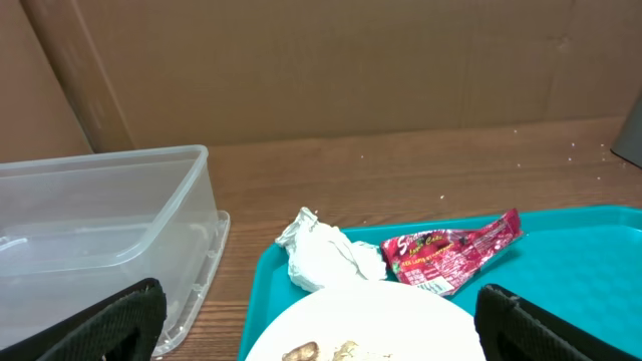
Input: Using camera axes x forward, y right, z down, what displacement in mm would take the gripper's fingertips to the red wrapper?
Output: (207, 107, 38)
